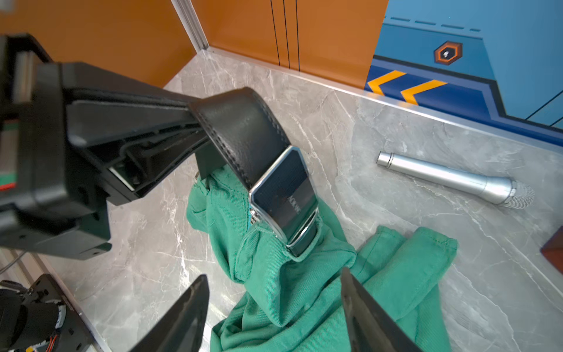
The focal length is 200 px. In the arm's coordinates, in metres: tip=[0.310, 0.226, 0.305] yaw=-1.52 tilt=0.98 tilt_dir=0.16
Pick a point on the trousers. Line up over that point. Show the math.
Trousers: pixel (304, 298)
Spot straight below the gripper: (299, 289)
Offset right in the picture ≈ 0.005 m
Offset up in the picture ≈ -0.010 m
Picture right, in the arm's axes = (cos(yaw), sin(yaw)) = (cos(-1.52), sin(-1.52)) = (0.051, -0.999)
Picture up, in the arm's axes = (-sin(yaw), cos(yaw)) = (0.999, 0.051)
Move = offset right × picture right + offset up × picture up = 0.005 × (0.051, -0.999) + (-0.010) × (0.999, 0.051) = (-0.010, -0.006) m
Target = tip + move = (0.310, 0.226) + (-0.010, -0.006) = (0.300, 0.220) m
Length of the move = √((-0.010)² + (-0.006)²) = 0.012 m
Lined up before moving (within 0.02 m)? 0.012 < 0.02, so yes
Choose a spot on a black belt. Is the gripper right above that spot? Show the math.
Black belt: pixel (244, 128)
Spot straight below the gripper: (299, 289)
Offset right in the picture ≈ -0.015 m
Offset up in the picture ≈ 0.073 m
Picture right, in the arm's axes = (cos(yaw), sin(yaw)) = (cos(-1.52), sin(-1.52)) = (0.051, -0.999)
Picture up, in the arm's axes = (-sin(yaw), cos(yaw)) = (0.999, 0.051)
Move = offset right × picture right + offset up × picture up = -0.015 × (0.051, -0.999) + 0.073 × (0.999, 0.051) = (0.072, 0.019) m
Target = tip + move = (0.310, 0.226) + (0.072, 0.019) = (0.382, 0.245) m
Length of the move = √(0.072² + 0.019²) = 0.074 m
Lined up (within 0.02 m)? 0.074 ≥ 0.02, so no
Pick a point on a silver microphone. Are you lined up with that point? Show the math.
Silver microphone: pixel (450, 179)
Spot straight below the gripper: (299, 289)
Offset right in the picture ≈ 0.282 m
Offset up in the picture ≈ 0.167 m
Picture right, in the arm's axes = (cos(yaw), sin(yaw)) = (cos(-1.52), sin(-1.52)) = (0.051, -0.999)
Picture up, in the arm's axes = (-sin(yaw), cos(yaw)) = (0.999, 0.051)
Move = offset right × picture right + offset up × picture up = 0.282 × (0.051, -0.999) + 0.167 × (0.999, 0.051) = (0.181, -0.273) m
Target = tip + move = (0.310, 0.226) + (0.181, -0.273) = (0.491, -0.047) m
Length of the move = √(0.181² + (-0.273)²) = 0.328 m
Lined up (within 0.02 m)? 0.328 ≥ 0.02, so no
